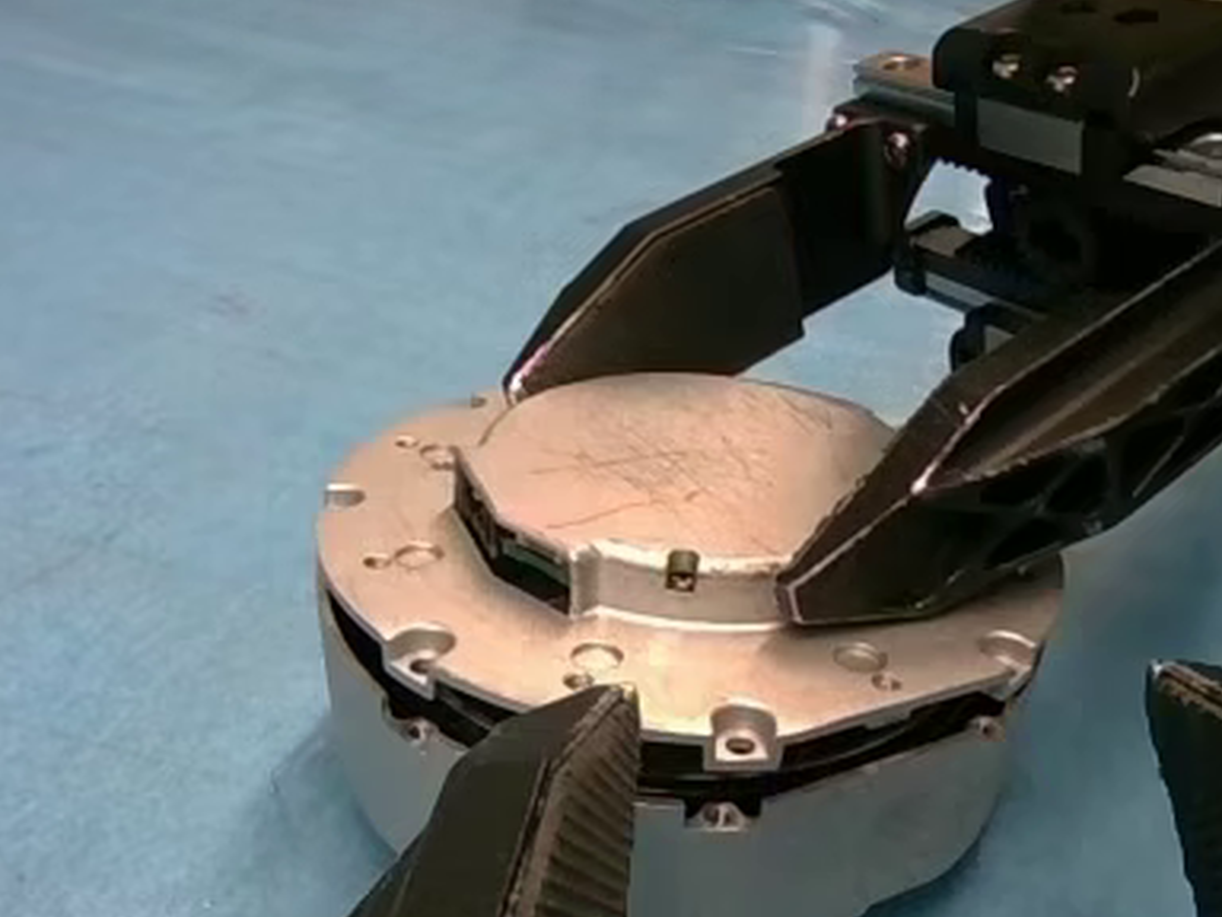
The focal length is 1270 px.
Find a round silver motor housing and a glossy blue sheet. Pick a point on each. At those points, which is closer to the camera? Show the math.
Round silver motor housing: pixel (603, 530), depth ≈ 13.3 cm
Glossy blue sheet: pixel (173, 173), depth ≈ 32.2 cm
Depths: 13.3 < 32.2
Closer: round silver motor housing
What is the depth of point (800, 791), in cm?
12.6
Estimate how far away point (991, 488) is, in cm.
12.9
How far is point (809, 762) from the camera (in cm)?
12.7
